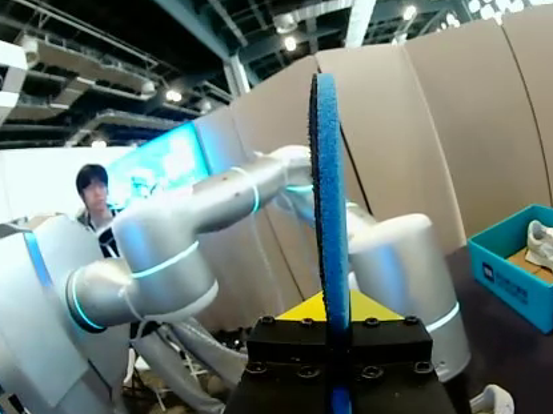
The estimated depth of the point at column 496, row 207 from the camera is 163 cm.
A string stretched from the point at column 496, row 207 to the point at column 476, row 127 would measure 64 cm.
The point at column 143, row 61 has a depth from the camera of 480 cm.
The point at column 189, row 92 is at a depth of 623 cm.
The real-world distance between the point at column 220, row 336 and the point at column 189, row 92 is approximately 567 cm.
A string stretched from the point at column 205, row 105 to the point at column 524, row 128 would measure 678 cm.
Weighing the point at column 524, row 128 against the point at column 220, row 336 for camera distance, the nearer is the point at column 524, row 128.
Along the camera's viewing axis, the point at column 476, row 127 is 155 cm out.
